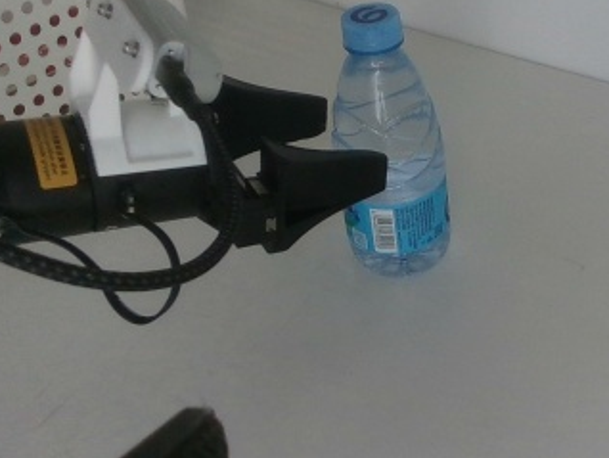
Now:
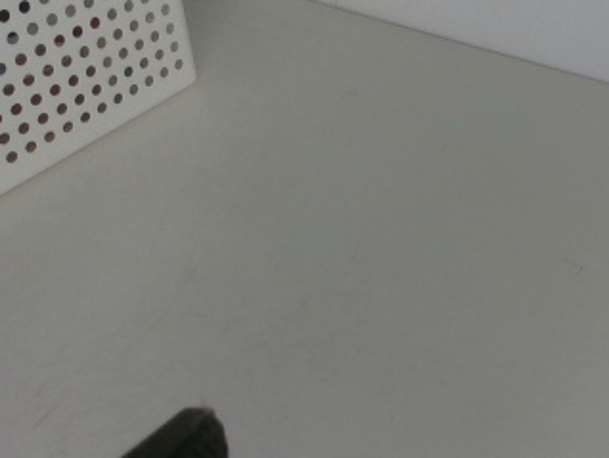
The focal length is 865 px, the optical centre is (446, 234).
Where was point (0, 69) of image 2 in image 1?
[3, 70]
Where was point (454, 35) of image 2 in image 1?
[455, 35]
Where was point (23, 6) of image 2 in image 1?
[26, 7]
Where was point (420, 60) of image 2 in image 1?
[421, 60]
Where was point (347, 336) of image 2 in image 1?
[349, 335]
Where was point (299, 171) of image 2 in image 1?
hidden
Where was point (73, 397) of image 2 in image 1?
[77, 397]
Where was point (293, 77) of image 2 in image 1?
[295, 78]
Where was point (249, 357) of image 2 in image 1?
[252, 356]
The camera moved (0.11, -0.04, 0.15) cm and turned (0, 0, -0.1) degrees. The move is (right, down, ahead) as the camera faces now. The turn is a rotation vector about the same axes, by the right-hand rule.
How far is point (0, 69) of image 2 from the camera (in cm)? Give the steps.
Match in image 1: (3, 70)
Lens distortion: small
Without the rotation = (3, 70) rotated by (0, 0, 0.1) degrees = (3, 69)
Shift in x = 3 - 0 = 3 px, too small to triangulate
Estimated depth ~ 59.0 cm
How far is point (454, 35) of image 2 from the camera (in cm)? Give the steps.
Match in image 1: (455, 35)
Lens distortion: small
Without the rotation = (455, 35) rotated by (0, 0, 0.1) degrees = (455, 35)
Shift in x = 455 - 454 = 1 px, too small to triangulate
Estimated depth ~ 78.7 cm
